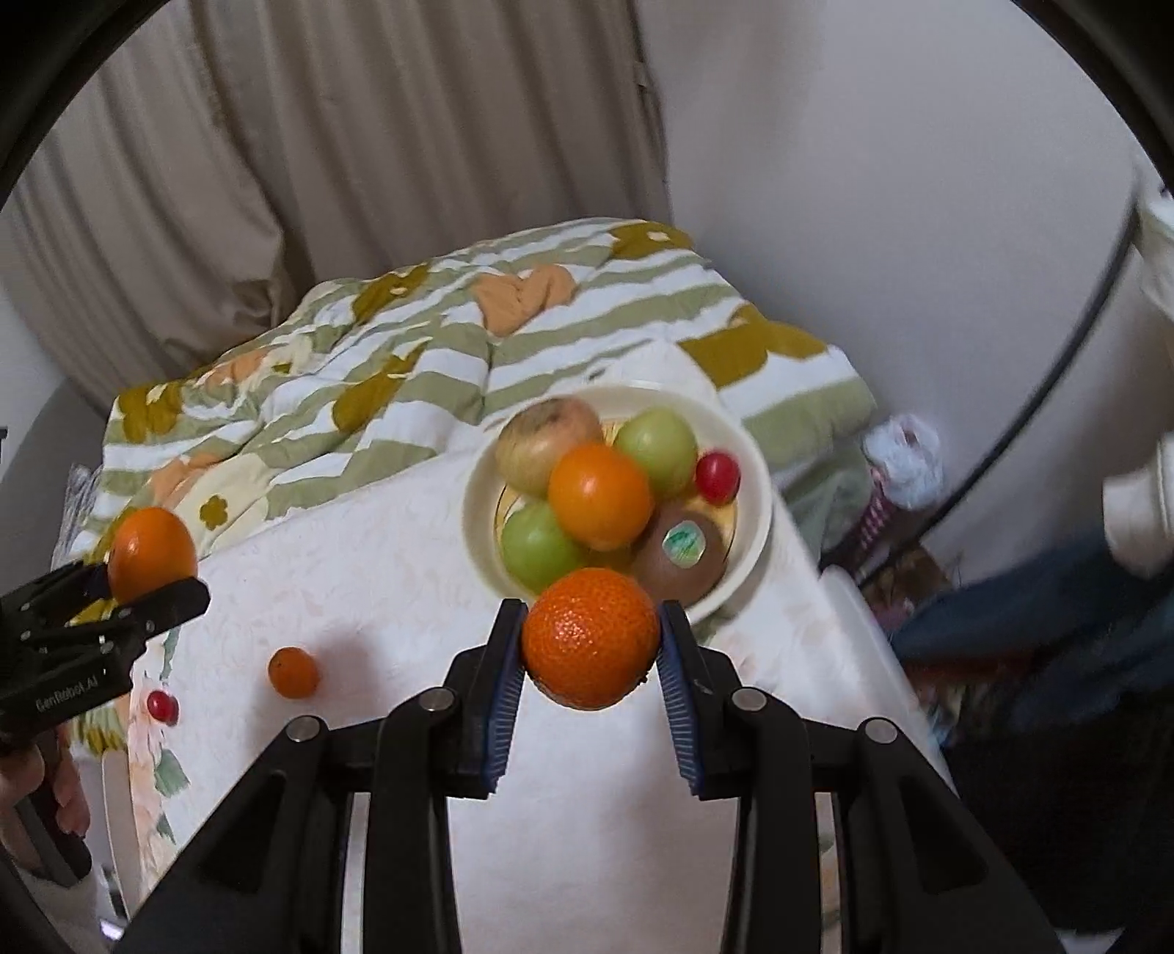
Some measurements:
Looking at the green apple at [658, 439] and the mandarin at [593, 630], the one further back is the green apple.
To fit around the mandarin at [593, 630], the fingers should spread 34 millimeters.
